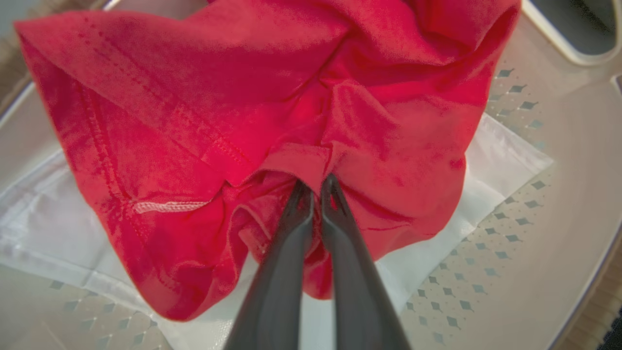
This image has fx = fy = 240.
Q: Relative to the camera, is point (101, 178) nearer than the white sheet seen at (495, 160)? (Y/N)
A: Y
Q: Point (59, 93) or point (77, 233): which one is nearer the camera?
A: point (59, 93)
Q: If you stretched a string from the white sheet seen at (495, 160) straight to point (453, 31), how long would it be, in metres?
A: approx 0.101 m
